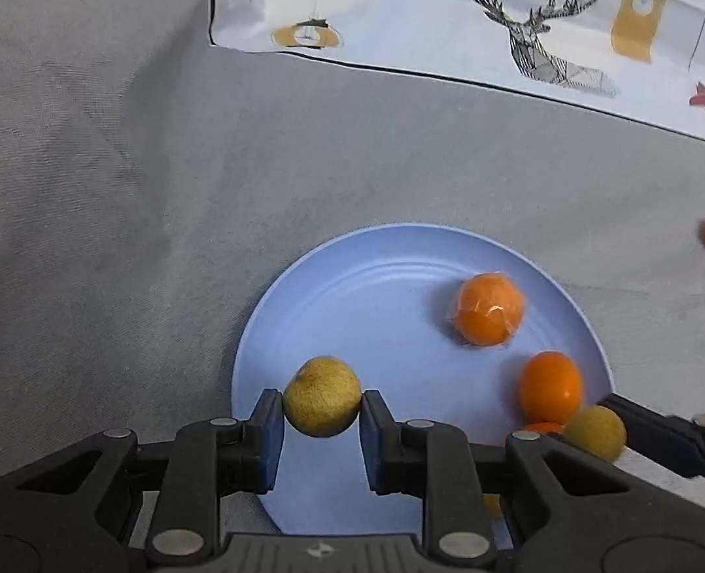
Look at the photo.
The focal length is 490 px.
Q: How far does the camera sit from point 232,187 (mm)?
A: Its depth is about 298 millimetres.
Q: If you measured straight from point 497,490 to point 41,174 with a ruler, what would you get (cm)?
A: I'd say 19 centimetres.
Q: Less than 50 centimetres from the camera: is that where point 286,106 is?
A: yes
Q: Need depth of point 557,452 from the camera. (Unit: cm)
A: Roughly 9 centimetres.
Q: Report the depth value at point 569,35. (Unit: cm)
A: The depth is 46 centimetres.
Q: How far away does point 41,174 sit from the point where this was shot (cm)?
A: Somewhere near 16 centimetres.
